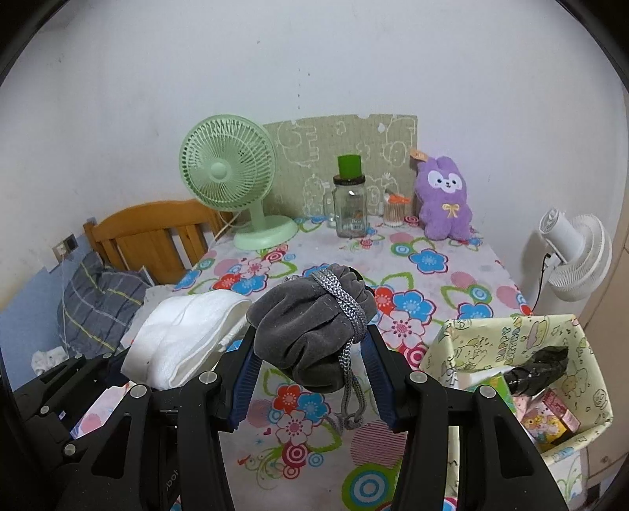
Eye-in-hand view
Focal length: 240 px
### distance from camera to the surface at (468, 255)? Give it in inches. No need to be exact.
17 in

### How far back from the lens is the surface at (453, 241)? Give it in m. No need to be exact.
0.49 m

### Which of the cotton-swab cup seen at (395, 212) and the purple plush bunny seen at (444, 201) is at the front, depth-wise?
The purple plush bunny

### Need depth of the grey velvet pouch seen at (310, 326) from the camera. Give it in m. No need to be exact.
0.10 m

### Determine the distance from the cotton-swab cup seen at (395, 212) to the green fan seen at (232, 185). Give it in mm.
385 mm

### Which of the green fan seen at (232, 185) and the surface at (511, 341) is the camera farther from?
The green fan seen at (232, 185)

